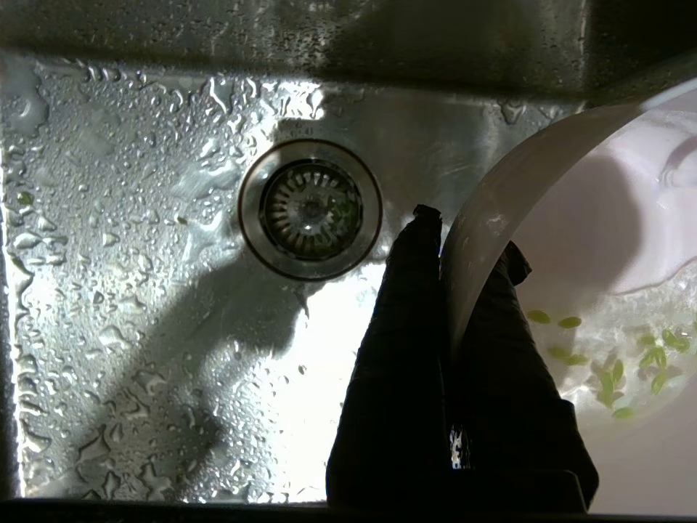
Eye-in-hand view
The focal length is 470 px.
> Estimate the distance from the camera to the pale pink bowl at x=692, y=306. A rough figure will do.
around 7 inches
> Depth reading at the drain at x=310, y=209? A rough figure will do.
around 17 inches
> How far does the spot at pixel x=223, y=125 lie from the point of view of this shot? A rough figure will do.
around 16 inches
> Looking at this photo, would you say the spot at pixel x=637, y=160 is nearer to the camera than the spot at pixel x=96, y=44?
yes
